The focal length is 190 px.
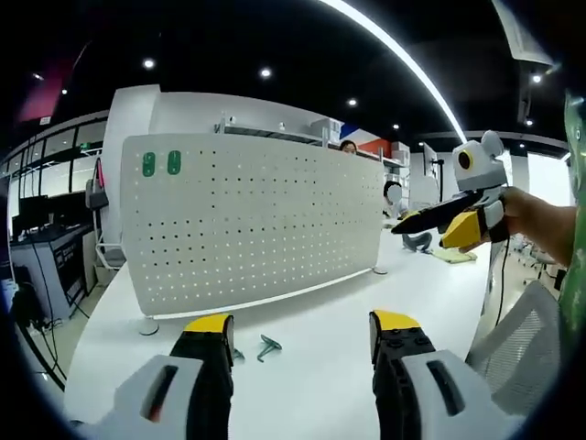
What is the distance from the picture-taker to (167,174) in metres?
0.283

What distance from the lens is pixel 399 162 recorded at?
3.957 meters

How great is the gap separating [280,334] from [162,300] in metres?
0.252

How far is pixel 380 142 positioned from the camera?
4.327 meters

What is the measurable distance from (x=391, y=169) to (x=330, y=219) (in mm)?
4742

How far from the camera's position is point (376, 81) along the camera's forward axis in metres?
2.350

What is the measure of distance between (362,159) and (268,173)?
0.985ft

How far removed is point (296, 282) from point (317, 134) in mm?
2898

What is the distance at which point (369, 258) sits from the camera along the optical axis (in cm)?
61.9

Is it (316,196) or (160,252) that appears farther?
(316,196)

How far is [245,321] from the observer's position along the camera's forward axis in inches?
13.83

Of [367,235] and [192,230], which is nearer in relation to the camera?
[192,230]

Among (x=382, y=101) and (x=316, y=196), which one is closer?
(x=316, y=196)

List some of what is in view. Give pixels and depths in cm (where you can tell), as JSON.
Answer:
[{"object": "white table", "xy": [311, 385], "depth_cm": 20.2}, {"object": "white pegboard plate", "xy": [247, 228], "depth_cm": 38.5}, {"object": "white chair", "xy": [521, 348]}]

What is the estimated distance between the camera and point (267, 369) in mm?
230

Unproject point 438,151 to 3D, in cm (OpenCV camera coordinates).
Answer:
(427.7, -221.0, 446.4)

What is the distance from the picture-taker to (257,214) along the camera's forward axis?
1.286 ft

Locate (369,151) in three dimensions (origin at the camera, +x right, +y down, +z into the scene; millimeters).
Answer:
(1678, -1702, 4114)
